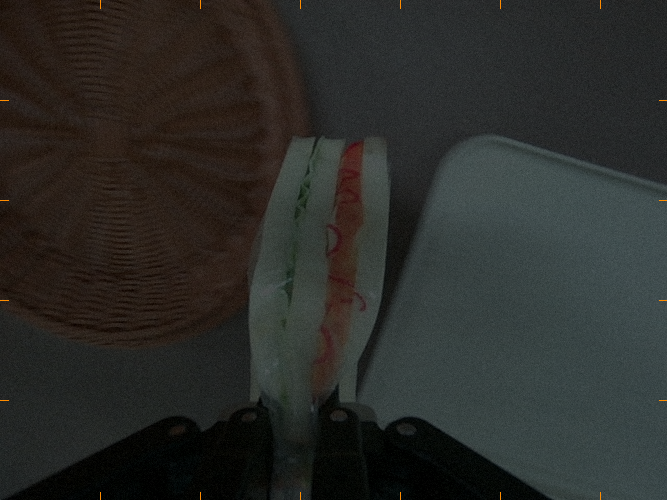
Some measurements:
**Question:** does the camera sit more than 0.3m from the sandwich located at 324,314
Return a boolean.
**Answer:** False

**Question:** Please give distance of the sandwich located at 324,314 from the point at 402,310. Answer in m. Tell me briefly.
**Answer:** Straight-line distance, the sandwich located at 324,314 to the point at 402,310: 0.196m.

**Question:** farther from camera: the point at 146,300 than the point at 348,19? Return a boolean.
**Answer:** True

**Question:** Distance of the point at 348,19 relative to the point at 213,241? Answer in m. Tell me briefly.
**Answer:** The estimated distance from the point at 348,19 to the point at 213,241 is 0.181m.

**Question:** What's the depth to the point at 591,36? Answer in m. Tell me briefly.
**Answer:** The point at 591,36 appears at a camera distance of 0.255m.

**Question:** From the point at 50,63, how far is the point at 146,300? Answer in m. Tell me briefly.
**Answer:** The straight-line distance between the point at 50,63 and the point at 146,300 is 0.178m.

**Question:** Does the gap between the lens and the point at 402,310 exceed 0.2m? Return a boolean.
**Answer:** True

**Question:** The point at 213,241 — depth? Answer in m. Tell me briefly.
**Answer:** The depth of the point at 213,241 is 0.304m.

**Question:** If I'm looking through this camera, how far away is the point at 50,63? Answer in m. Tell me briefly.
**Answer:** Looking through the camera, the point at 50,63 is about 0.278m away.

